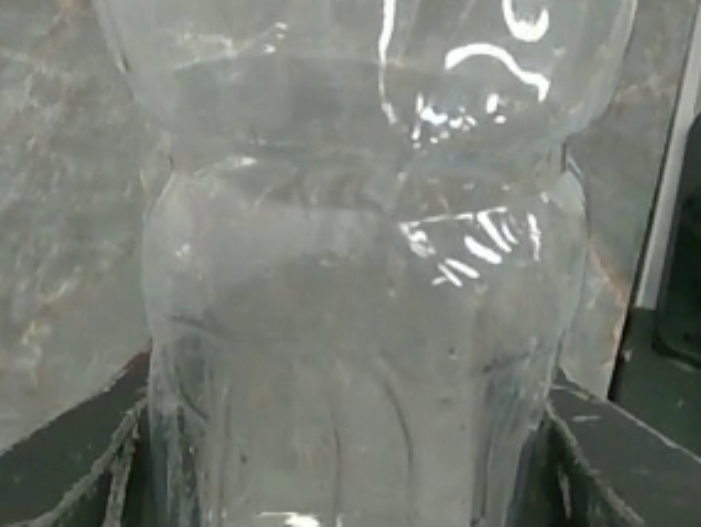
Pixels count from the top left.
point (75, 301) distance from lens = 0.44 m
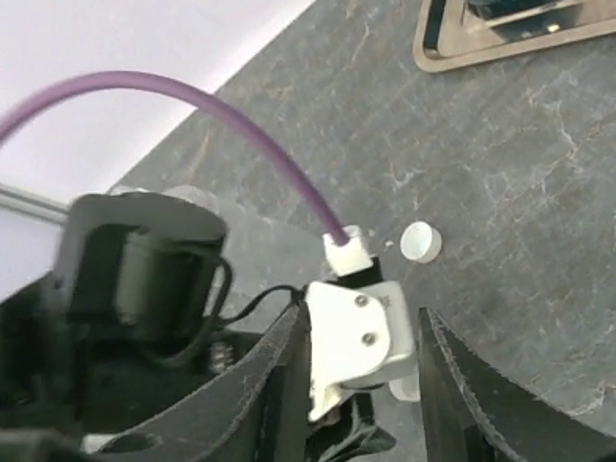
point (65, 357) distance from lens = 0.29 m
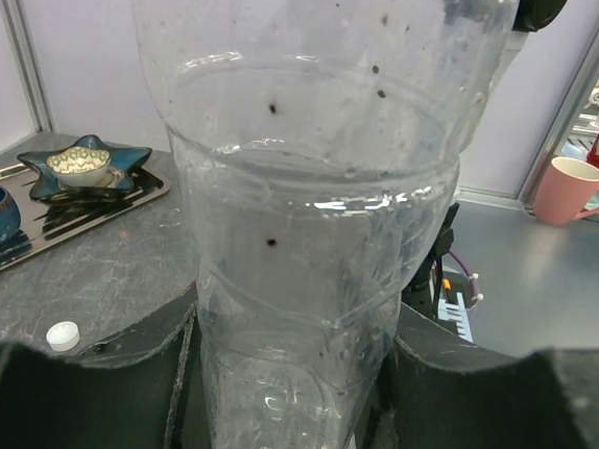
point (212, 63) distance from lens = 0.06 m
